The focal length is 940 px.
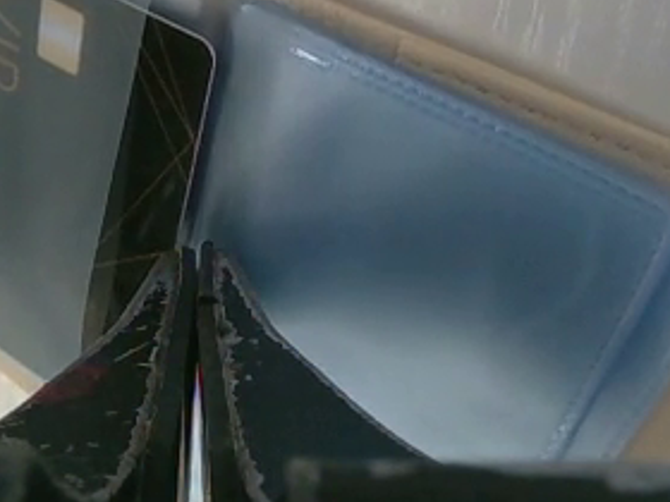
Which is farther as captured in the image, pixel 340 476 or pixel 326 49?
pixel 326 49

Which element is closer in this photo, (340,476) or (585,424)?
(340,476)

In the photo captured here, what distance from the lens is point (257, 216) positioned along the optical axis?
0.143 meters

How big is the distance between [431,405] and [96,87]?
0.071 m

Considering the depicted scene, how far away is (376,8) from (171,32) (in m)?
0.030

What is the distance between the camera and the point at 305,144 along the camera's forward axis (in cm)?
13.4

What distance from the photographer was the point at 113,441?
7.7 cm

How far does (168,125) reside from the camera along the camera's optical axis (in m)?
0.140

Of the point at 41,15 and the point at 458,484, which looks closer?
the point at 458,484

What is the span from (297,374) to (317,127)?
1.83 inches

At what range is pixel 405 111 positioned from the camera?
0.125m

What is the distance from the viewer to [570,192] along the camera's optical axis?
0.121m

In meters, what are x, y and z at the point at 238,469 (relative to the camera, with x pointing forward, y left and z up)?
(0.071, 0.007, -0.016)

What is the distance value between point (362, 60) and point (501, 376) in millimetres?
49

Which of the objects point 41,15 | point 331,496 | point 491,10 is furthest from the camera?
point 41,15

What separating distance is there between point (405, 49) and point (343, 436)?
0.208ft

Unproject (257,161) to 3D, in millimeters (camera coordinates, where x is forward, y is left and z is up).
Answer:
(138, 12, 13)

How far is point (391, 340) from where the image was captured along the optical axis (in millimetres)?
144

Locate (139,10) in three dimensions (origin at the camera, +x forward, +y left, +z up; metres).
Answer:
(0.133, 0.029, 0.035)

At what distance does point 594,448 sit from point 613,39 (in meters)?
0.058

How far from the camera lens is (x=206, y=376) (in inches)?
3.77

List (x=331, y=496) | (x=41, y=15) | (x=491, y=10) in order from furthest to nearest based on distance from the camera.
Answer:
(x=41, y=15) → (x=491, y=10) → (x=331, y=496)

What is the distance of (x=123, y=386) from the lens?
90mm
